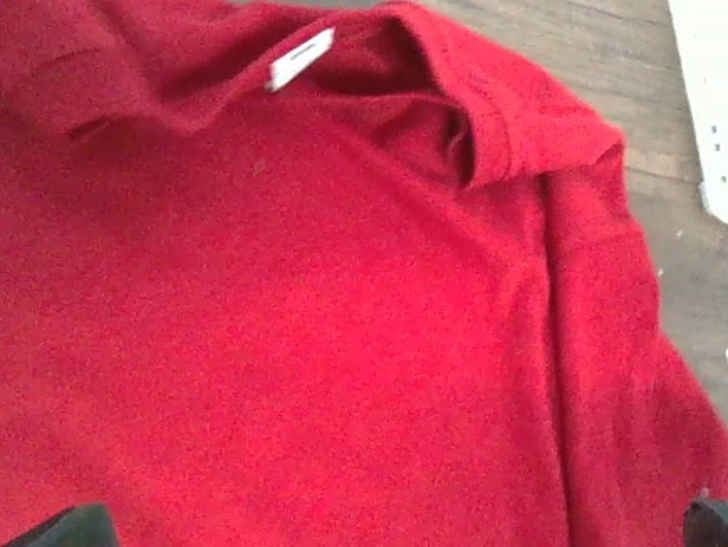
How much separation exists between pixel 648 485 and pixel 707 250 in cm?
15.1

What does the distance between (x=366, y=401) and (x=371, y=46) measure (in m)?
0.142

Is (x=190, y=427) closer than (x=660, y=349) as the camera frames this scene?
Yes

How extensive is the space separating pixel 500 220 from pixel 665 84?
0.591 ft

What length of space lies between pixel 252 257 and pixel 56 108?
7.9 centimetres

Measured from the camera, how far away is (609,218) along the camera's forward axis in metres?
0.328

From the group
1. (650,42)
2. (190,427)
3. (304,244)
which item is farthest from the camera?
(650,42)

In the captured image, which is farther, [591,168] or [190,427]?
[591,168]

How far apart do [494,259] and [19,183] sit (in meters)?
0.187

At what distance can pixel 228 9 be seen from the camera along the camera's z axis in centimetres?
26.3

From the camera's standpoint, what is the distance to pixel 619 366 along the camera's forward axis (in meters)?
0.311

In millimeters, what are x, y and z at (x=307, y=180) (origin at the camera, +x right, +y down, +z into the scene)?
(-22, -36, 259)

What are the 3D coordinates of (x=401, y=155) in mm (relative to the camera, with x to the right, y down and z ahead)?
(16, -50, 279)

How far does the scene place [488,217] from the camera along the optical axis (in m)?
0.296

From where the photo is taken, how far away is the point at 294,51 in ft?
0.809

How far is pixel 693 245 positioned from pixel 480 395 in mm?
186

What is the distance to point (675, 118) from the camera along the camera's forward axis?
393 mm

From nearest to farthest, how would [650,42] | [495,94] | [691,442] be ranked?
1. [495,94]
2. [691,442]
3. [650,42]

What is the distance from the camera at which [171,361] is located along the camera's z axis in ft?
0.711

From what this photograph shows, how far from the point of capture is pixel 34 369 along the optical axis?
198 millimetres

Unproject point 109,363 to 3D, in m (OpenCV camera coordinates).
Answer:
(-0.079, 0.028, 0.208)

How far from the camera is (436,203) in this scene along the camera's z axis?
11.18 inches
